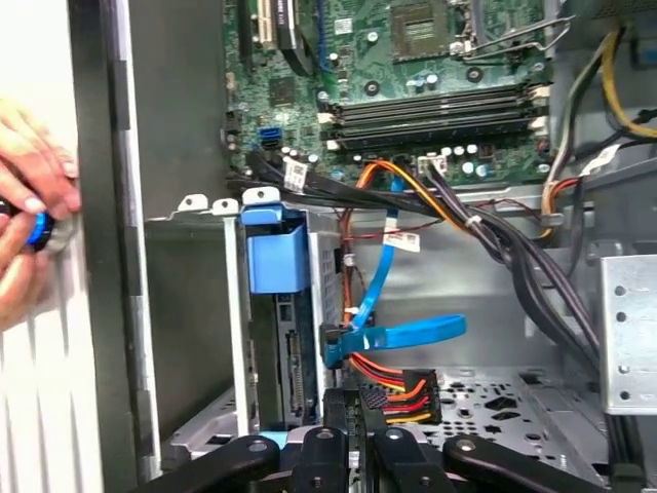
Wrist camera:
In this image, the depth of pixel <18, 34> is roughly 39.9 centimetres.
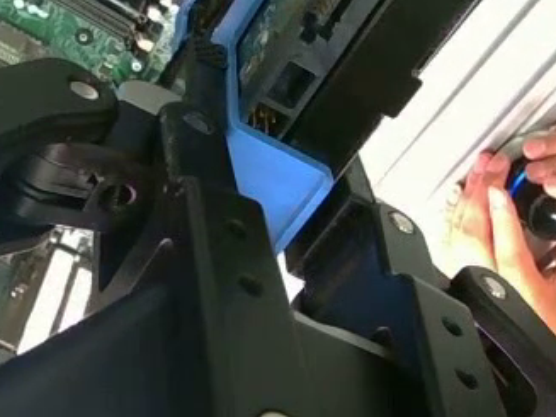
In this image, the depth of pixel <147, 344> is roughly 7.6 centimetres.
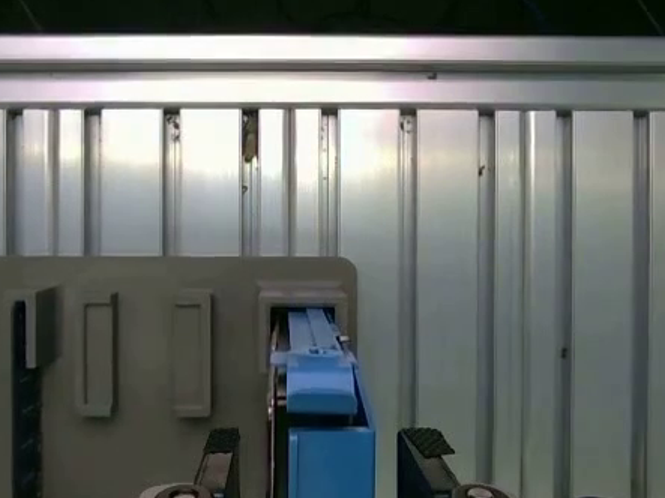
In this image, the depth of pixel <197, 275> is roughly 28.9 centimetres.
